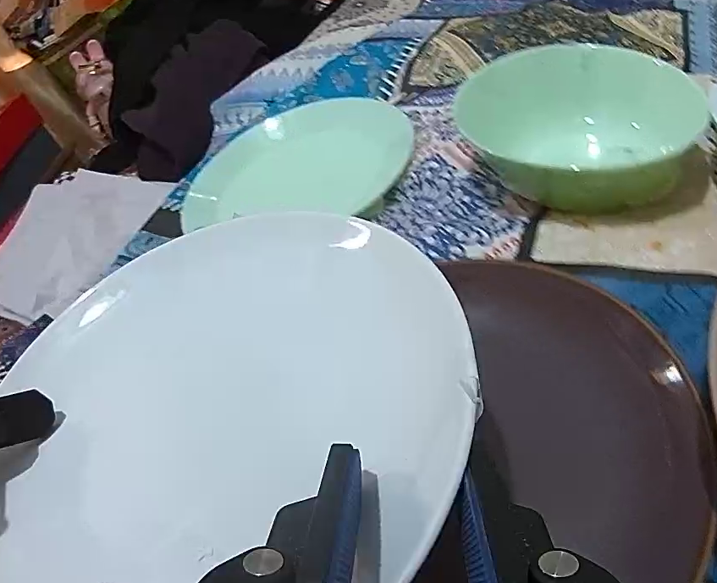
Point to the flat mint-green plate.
[300, 157]

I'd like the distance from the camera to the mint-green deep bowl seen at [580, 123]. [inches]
11.7 inches

